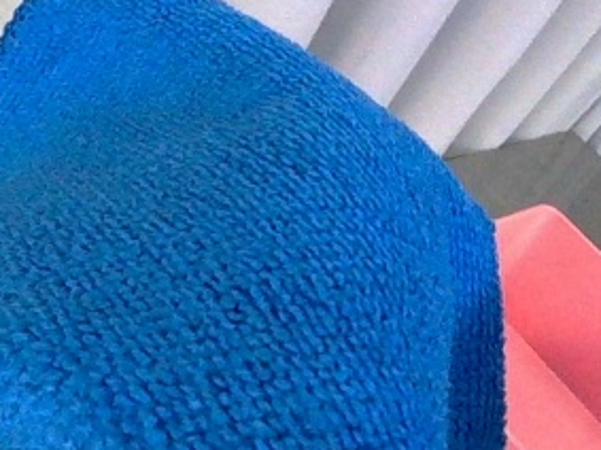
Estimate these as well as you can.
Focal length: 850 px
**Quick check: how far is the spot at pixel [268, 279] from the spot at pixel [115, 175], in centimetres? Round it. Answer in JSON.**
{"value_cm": 3}

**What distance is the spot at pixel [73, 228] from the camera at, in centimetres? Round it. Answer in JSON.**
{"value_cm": 9}

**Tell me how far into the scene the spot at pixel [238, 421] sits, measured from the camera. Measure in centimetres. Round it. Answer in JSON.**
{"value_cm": 7}

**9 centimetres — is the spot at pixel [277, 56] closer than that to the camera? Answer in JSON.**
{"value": false}

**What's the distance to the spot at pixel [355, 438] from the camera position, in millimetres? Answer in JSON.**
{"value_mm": 69}

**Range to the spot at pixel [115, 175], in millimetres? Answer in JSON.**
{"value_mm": 98}

